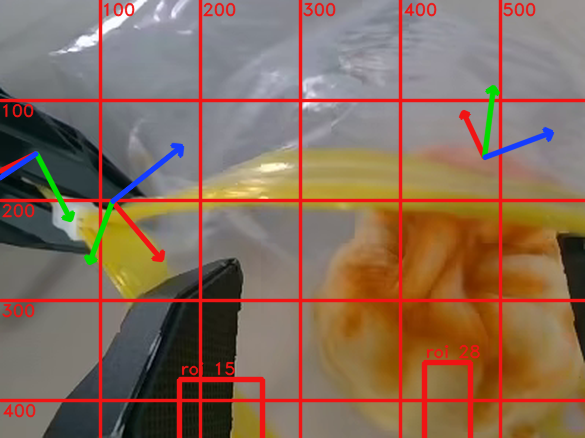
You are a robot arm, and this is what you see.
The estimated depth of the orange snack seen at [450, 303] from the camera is 12.7 cm.
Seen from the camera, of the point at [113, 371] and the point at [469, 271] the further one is the point at [469, 271].
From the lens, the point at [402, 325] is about 13.0 cm away.
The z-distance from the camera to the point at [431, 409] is 12.7 cm.
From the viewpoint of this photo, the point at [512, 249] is 12.6 cm away.
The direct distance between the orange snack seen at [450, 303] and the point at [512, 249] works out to 1.8 cm.
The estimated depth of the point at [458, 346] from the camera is 12.5 cm.
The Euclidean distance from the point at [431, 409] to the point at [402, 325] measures 2.0 cm.
